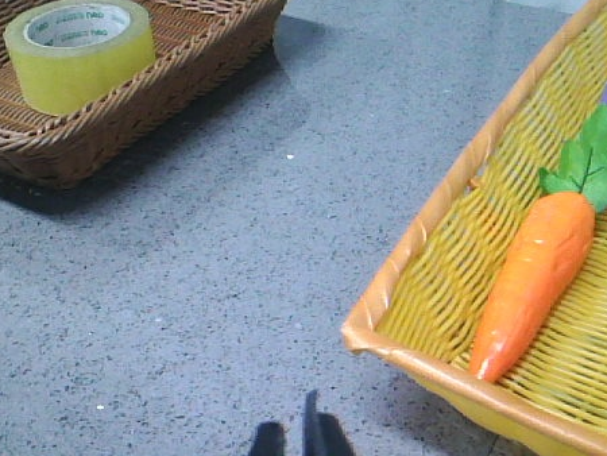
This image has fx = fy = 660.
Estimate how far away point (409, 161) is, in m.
0.48
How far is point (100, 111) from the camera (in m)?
0.42
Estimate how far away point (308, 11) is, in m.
0.68
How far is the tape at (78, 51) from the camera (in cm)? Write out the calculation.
Physical size ≈ 10.7 cm
Opposite edges: (15, 72), (151, 28)
Size in the image = √((151 - 15)² + (72 - 28)²) = 143 px
Depth = focal length · physical size / size in the image = 660 · 10.7 / 143 = 49.4 cm
